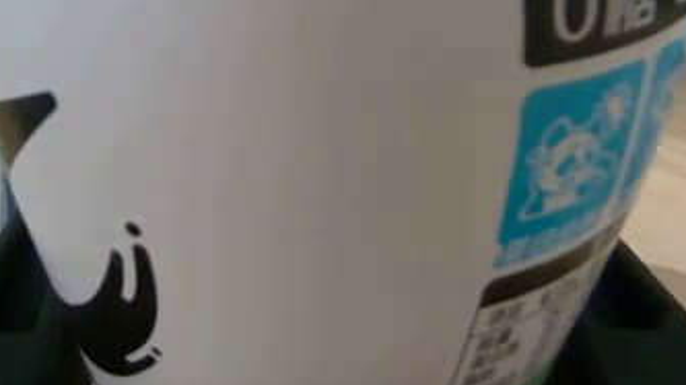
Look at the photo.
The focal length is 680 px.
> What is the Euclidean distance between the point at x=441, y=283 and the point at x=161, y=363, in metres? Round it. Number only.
0.03
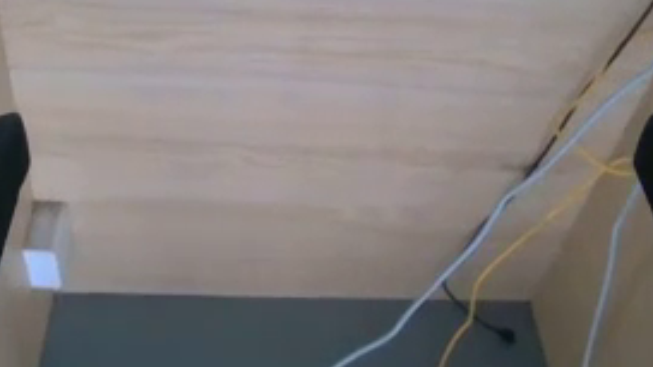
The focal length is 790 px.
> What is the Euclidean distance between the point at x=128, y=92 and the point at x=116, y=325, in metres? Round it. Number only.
0.39
